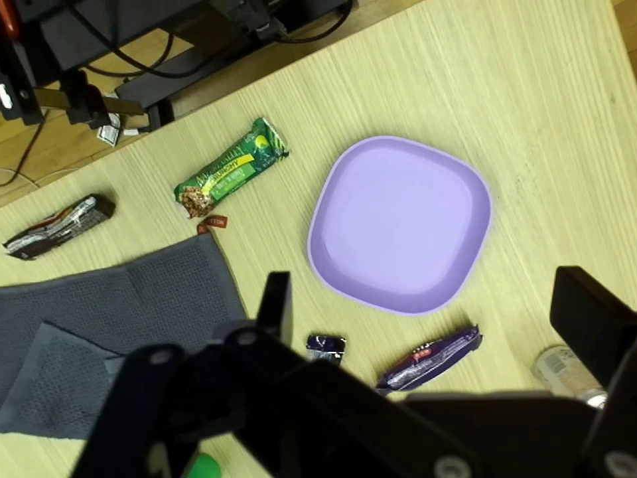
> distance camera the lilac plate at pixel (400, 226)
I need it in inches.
21.5 inches
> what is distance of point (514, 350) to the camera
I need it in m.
0.579 meters
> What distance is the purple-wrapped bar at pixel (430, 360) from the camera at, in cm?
55.6 centimeters
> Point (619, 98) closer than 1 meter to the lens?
Yes
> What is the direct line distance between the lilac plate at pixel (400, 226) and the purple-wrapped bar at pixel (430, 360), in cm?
15.8 centimeters
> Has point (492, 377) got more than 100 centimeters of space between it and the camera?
No
